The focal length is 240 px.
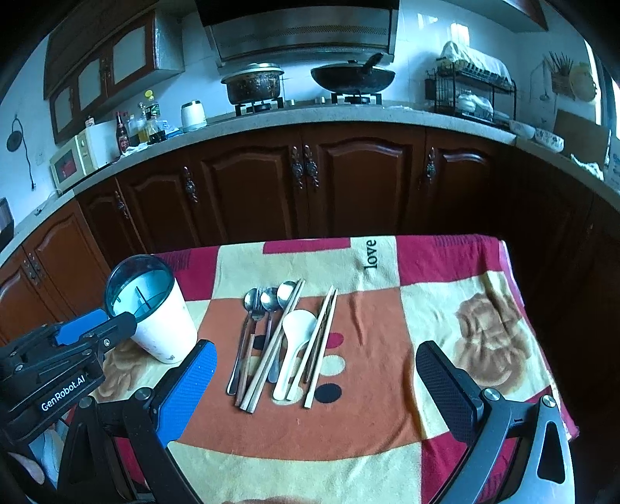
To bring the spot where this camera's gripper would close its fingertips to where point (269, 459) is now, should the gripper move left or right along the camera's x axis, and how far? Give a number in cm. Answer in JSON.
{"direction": "left", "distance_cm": 5.0}

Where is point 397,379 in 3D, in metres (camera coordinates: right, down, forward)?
(0.113, 0.138, 0.280)

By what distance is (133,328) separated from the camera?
0.464 feet

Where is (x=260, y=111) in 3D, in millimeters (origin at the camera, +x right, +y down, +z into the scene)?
(-189, -594, 709)

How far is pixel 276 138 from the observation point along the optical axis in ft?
2.103

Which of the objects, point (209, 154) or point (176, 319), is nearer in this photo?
point (176, 319)

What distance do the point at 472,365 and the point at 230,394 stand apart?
33.9cm

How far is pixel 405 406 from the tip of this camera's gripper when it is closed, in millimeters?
209

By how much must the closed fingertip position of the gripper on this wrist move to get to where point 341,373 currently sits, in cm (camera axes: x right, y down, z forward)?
(3.8, 9.4, 16.6)

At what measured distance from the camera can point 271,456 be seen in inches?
8.49

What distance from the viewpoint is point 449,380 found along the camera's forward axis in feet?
0.246

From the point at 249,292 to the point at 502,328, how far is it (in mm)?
442

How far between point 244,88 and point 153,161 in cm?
43.2

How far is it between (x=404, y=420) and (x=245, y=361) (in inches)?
8.93

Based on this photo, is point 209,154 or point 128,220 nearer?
point 209,154

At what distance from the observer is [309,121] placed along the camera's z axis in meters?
0.591

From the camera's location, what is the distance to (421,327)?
33.5 cm

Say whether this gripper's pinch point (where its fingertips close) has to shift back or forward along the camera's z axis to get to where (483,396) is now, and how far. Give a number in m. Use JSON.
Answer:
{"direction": "back", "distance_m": 0.069}

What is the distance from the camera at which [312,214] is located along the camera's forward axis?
2.655 ft

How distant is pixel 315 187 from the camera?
74.3cm

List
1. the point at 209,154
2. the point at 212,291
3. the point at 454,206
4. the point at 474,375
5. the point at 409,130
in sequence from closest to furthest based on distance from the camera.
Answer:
the point at 474,375 < the point at 212,291 < the point at 409,130 < the point at 209,154 < the point at 454,206

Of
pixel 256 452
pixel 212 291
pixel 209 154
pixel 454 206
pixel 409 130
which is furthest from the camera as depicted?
pixel 454 206

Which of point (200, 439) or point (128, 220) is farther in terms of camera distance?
point (128, 220)

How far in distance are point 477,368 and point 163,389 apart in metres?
0.362

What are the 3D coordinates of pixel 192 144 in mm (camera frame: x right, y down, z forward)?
(-400, -435, 640)

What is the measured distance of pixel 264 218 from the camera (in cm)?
82.3

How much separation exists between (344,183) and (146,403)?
76.9cm
